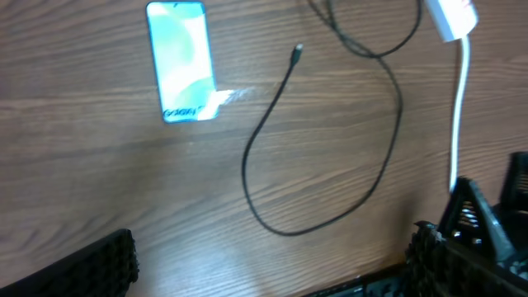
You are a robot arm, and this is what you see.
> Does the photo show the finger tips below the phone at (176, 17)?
yes
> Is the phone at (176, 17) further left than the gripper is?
yes
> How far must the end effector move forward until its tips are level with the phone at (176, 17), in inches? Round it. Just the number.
13
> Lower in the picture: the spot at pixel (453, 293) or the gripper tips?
the spot at pixel (453, 293)
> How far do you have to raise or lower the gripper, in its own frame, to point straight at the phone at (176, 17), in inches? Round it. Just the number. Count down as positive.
-3
